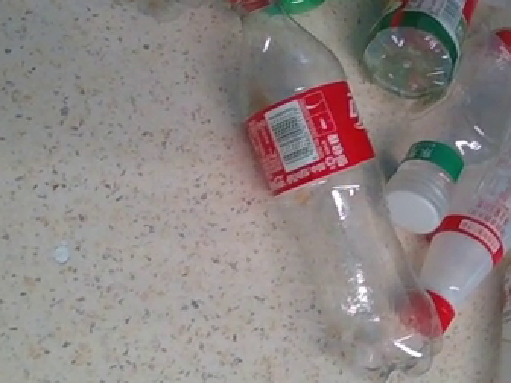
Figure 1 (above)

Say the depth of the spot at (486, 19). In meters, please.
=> Measured from the camera, the spot at (486, 19) is 0.491 metres away.
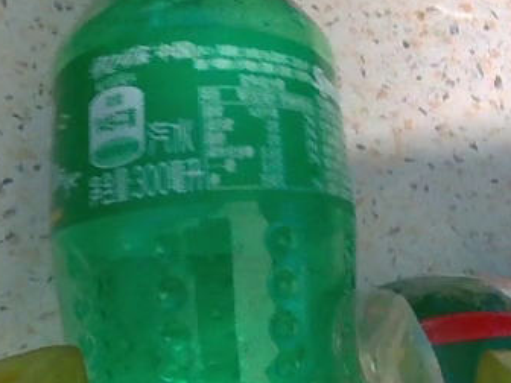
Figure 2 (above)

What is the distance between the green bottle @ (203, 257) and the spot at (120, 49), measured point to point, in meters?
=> The vector from the green bottle @ (203, 257) to the spot at (120, 49) has a length of 0.041 metres.
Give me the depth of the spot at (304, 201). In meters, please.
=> Looking through the camera, the spot at (304, 201) is about 0.106 metres away.
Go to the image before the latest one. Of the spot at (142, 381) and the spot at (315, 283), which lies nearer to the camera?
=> Between the spot at (142, 381) and the spot at (315, 283), the one closer to the camera is the spot at (142, 381).
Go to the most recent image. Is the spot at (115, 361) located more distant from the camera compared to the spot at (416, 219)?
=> no
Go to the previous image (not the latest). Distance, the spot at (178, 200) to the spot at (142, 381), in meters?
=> The direct distance between the spot at (178, 200) and the spot at (142, 381) works out to 0.093 metres.
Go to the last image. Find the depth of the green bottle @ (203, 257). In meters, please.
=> Measured from the camera, the green bottle @ (203, 257) is 0.100 metres away.
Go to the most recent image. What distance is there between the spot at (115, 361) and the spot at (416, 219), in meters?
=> The distance separating the spot at (115, 361) and the spot at (416, 219) is roughly 0.097 metres.
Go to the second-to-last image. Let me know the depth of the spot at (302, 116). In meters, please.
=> The spot at (302, 116) has a depth from the camera of 0.307 metres.
